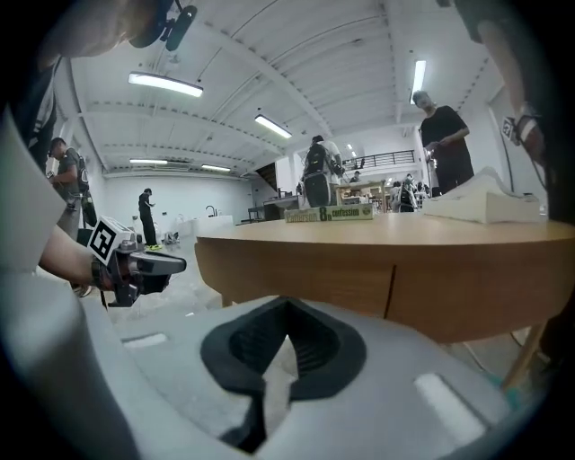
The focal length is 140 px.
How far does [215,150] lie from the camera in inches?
154.06

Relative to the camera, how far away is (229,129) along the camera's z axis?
2943mm

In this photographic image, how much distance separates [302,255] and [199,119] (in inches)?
154.67

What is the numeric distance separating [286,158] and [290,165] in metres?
0.872

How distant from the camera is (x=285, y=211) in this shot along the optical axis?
0.429m

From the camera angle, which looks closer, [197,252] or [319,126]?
[197,252]

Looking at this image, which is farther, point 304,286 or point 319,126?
point 319,126

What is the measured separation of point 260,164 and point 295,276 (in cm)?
592.5

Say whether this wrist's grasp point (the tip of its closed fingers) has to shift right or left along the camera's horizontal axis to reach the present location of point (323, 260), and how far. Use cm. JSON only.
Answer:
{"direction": "right", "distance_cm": 3.8}

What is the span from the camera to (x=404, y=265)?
0.255 ft

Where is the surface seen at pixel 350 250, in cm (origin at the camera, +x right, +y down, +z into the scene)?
(4.8, 1.6, 9.8)

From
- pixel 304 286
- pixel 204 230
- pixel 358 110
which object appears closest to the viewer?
pixel 304 286

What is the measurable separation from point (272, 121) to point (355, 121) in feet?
7.671

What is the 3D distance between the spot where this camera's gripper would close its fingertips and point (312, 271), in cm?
3.6

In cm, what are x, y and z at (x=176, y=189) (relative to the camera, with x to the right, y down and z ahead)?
(-425.2, -154.6, 418.4)

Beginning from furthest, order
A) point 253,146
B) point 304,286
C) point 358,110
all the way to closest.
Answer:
point 253,146, point 358,110, point 304,286

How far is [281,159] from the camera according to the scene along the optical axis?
511.0 centimetres

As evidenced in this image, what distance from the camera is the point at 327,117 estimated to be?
2872mm

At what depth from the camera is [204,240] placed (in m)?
0.241

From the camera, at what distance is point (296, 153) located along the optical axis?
4.475 metres

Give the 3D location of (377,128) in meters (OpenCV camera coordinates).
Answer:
(2.454, -2.774, 2.813)

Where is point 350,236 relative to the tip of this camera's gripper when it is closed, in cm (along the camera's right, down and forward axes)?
(6.7, -4.6, 1.6)

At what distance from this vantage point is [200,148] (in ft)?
11.708

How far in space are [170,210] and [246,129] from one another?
3940mm

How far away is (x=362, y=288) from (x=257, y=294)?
139 mm

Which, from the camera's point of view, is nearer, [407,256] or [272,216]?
[407,256]

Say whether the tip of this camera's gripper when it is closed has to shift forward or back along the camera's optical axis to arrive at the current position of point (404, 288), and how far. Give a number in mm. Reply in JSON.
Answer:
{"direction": "back", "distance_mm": 25}
